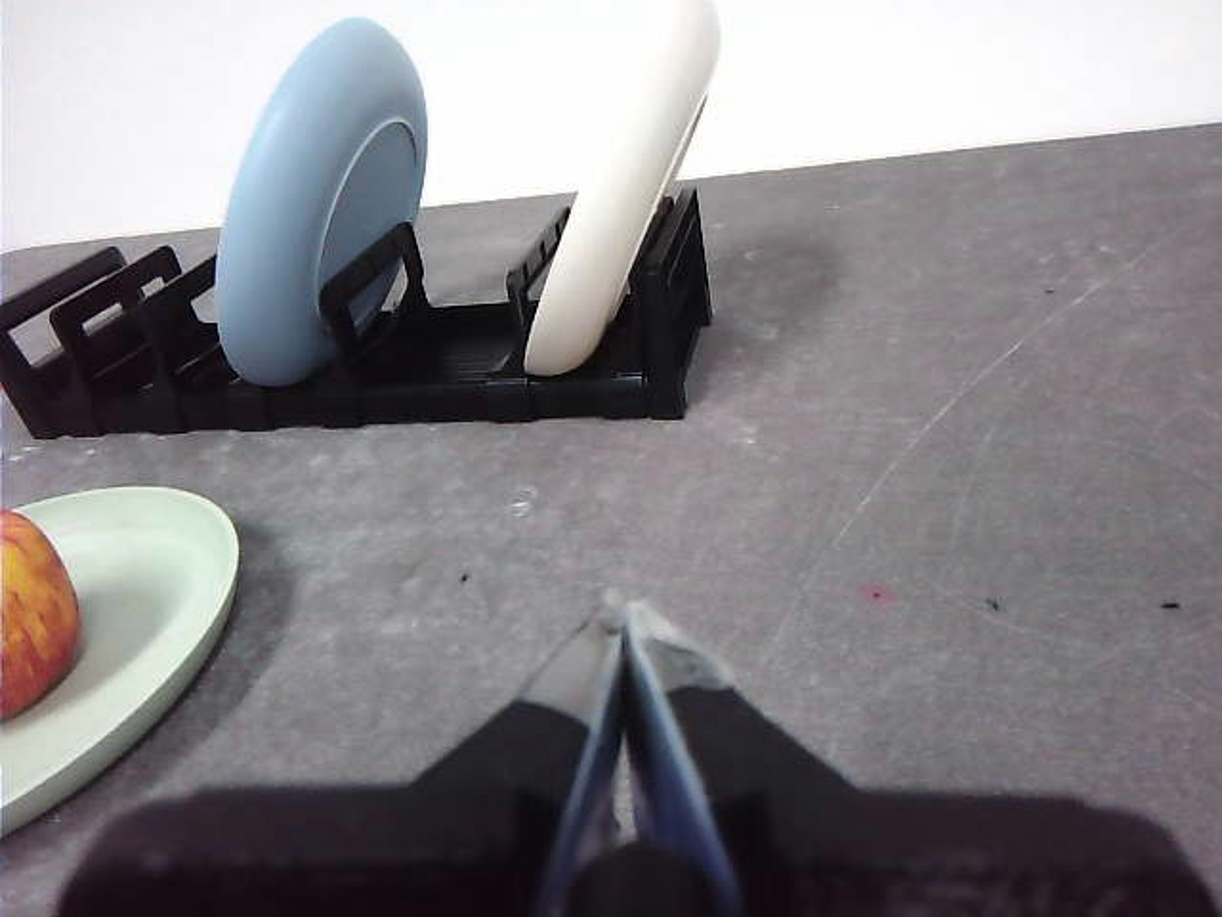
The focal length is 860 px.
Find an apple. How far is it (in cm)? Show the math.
Position in the image: (29, 612)
Opposite edges: (41, 530), (41, 700)
Apparent size = 700 - 530 = 170 px
Actual size ≈ 6.2 cm
Distance from the camera = focal length · actual size / apparent size = 860 · 6.2 / 170 = 31.4 cm
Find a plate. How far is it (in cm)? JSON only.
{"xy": [134, 631], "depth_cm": 34.9}
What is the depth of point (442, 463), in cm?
42.2
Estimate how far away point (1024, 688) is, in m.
0.257
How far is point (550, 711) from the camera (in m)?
0.094
